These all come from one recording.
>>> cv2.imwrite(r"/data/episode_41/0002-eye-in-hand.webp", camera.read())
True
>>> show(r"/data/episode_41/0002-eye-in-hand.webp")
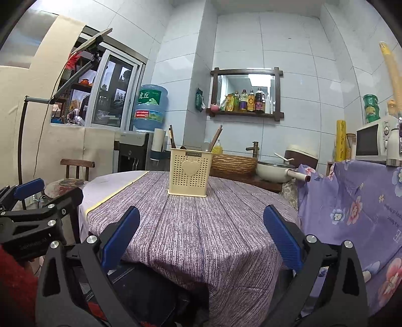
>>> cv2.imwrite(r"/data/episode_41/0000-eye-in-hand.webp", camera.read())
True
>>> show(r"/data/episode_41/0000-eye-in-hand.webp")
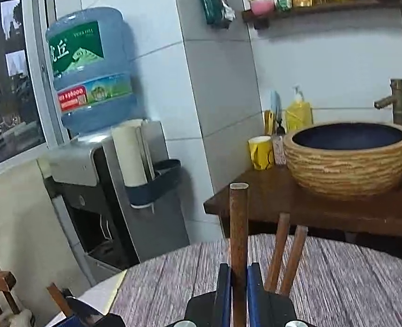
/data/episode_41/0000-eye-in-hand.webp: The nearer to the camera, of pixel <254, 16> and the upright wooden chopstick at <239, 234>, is the upright wooden chopstick at <239, 234>.
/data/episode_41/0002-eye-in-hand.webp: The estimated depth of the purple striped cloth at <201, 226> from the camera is 12.2 inches.
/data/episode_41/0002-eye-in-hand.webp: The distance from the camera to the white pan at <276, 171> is 35.4 inches.
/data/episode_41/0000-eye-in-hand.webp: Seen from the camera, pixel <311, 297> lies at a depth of 15.9 inches.
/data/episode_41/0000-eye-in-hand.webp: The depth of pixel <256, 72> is 43.7 inches.
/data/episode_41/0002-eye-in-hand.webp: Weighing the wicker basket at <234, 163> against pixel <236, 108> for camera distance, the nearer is the wicker basket at <234, 163>.
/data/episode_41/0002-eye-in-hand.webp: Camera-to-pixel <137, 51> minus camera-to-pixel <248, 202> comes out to 24.8 inches.
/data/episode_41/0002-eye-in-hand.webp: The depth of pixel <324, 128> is 43.2 inches.
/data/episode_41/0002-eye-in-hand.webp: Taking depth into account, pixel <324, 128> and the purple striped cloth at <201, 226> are 58.4 inches apart.
